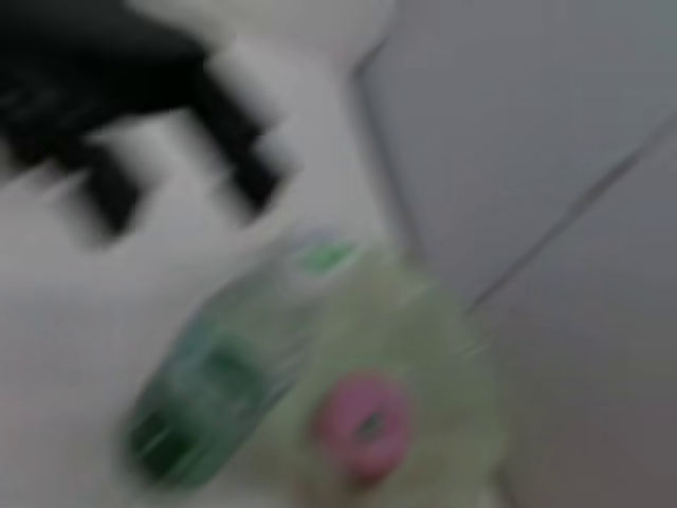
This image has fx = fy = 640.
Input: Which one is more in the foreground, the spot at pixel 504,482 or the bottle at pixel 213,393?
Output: bottle at pixel 213,393
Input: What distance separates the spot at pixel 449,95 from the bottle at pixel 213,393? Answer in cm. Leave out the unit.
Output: 48
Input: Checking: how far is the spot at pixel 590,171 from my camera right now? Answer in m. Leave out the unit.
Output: 0.50
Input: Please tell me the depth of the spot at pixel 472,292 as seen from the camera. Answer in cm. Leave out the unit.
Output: 58
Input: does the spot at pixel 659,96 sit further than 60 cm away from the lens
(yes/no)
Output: No.
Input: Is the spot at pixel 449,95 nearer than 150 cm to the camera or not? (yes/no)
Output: Yes.
